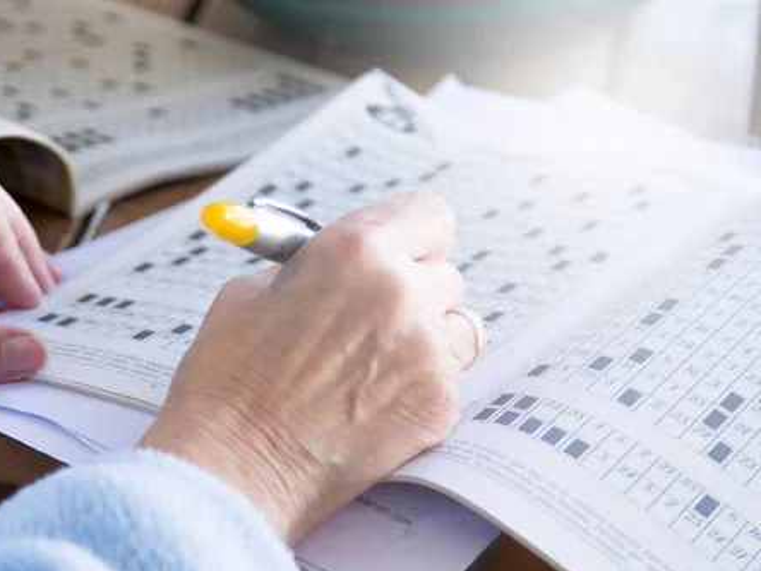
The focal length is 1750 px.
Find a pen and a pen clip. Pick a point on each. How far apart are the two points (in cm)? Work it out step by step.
Pen: pixel (261, 227), depth ≈ 61.1 cm
Pen clip: pixel (285, 211), depth ≈ 63.2 cm
Offset in the image plane ≈ 1.1 cm
Depth offset = 63.2 - 61.1 = 2.1 cm
Total distance = sqrt(offset in the image plane^2 + depth offset^2) = sqrt(1.1^2 + 2.1^2) = 2.4 cm
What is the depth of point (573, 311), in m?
0.66
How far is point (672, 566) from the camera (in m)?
0.55
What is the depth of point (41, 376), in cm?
65.0
